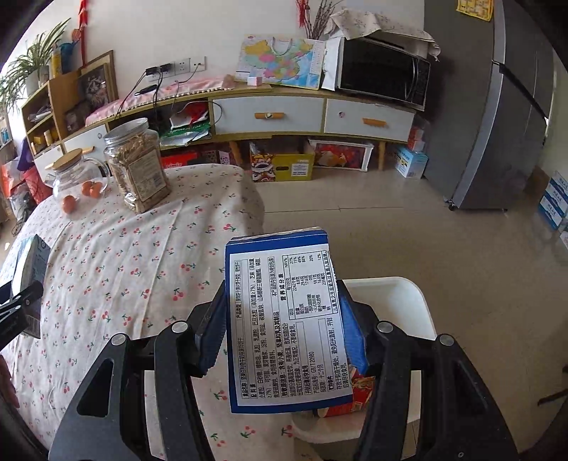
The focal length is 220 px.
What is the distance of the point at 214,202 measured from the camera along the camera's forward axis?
0.358 metres

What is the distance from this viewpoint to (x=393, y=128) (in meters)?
0.913

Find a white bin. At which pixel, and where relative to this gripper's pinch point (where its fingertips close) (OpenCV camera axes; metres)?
[401, 301], offset (0.195, 0.081, 0.185)

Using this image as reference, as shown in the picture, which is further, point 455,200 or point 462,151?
point 455,200

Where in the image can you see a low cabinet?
(284,114)

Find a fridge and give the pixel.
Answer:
(504,117)

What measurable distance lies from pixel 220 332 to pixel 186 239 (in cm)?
23.9

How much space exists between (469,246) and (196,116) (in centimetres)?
137.7

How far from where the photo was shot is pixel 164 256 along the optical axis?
266 millimetres

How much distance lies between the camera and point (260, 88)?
765 mm

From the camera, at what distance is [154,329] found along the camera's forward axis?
0.193 metres

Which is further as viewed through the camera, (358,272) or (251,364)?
(358,272)

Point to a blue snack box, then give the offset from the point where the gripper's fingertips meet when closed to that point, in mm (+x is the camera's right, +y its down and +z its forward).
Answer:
(284, 326), offset (-1, 6, -38)

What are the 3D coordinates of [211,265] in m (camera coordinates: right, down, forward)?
(-0.093, 0.043, 0.267)

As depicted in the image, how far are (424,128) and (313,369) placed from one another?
1.313m

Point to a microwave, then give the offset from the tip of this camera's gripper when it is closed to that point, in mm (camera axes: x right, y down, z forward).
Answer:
(383, 78), offset (430, -700, 572)

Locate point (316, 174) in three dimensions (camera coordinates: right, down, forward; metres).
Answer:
(0.157, -0.282, 1.048)

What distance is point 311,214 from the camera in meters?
0.832

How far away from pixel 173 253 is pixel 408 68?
1.104 m

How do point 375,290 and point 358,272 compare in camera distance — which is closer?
point 375,290

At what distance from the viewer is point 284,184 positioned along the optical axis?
0.974 m

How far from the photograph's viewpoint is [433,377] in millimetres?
46
